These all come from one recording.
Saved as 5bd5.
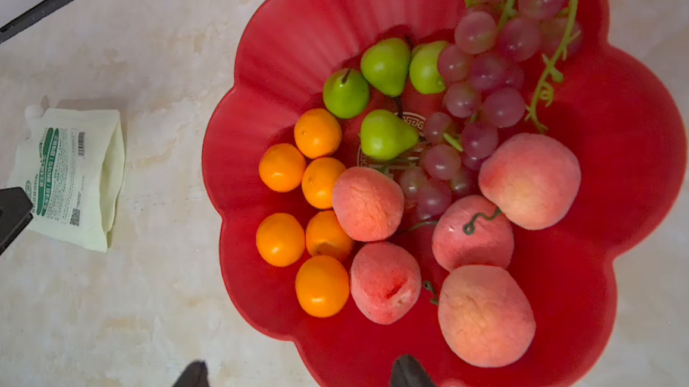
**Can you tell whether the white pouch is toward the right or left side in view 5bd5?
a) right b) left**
b

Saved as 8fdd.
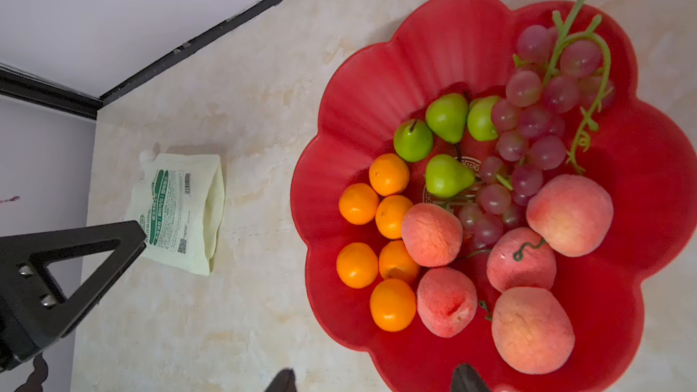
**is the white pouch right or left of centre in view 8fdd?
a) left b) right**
a

